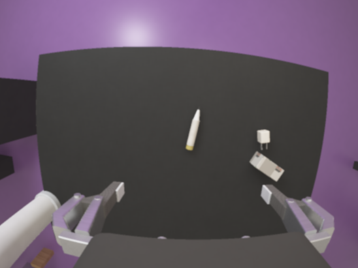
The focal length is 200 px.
<question>Estimate how far from the lens the marker near (193,131) is. I need it in centimeters. A rough figure will do.</question>
<answer>41 centimeters from the camera.</answer>
<question>Of the charger near (263,138) and the spot at (205,21), which has the smaller depth?</question>
<answer>That's the charger near (263,138).</answer>
<question>Depth check: is the spot at (236,215) in front of the box near (266,166) from the camera's point of view? Answer yes or no.</question>
<answer>No.</answer>
<question>camera to the spot at (336,69) distance pls
I need it in centimeters. A rough figure will do.</question>
<answer>Around 113 centimeters.</answer>
<question>Between the spot at (52,20) and the spot at (351,170), what's closest to the camera?</question>
<answer>Closer: the spot at (52,20)</answer>
<question>For this image, is the spot at (143,36) less than 50 centimeters away from the camera? Answer yes or no.</question>
<answer>No.</answer>
<question>How far away from the viewer does the spot at (164,29) sit in centimeters? A rough figure will do.</question>
<answer>Somewhere near 112 centimeters.</answer>
<question>Measure how far the marker near (193,131) and the spot at (164,29) are from each other. I need it in centimeters. A rough figure will do.</question>
<answer>Close to 96 centimeters.</answer>
